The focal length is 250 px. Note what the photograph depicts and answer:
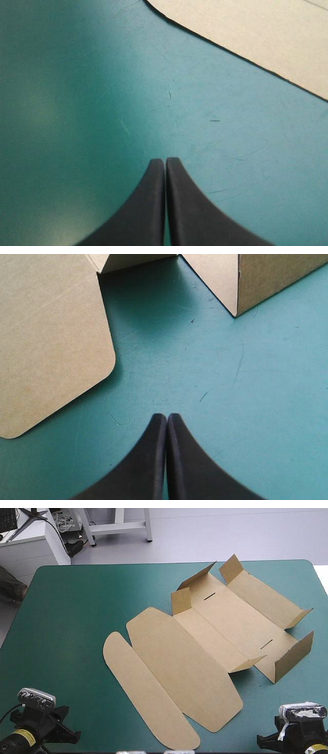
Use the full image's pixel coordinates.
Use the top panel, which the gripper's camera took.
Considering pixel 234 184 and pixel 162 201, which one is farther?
pixel 234 184

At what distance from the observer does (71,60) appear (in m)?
0.26

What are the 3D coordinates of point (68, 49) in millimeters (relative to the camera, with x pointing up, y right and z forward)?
(62, -95, 260)

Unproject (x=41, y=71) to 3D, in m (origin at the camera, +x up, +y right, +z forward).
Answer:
(0.038, -0.119, 0.253)

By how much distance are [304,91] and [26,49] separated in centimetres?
27.4

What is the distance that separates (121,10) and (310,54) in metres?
0.20

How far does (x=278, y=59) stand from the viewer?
0.800 feet

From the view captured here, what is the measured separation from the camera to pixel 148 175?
9.7 cm

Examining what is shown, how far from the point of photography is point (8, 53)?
0.860 feet

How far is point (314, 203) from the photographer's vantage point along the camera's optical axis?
0.20 metres

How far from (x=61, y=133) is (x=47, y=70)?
0.224 ft

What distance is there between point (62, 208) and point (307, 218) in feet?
0.63

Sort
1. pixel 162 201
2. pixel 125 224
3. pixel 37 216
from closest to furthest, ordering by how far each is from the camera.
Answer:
pixel 125 224
pixel 162 201
pixel 37 216

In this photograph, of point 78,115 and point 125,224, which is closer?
point 125,224

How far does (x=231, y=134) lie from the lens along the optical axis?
0.729 ft

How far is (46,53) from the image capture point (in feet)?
0.85

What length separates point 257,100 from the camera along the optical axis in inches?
9.18
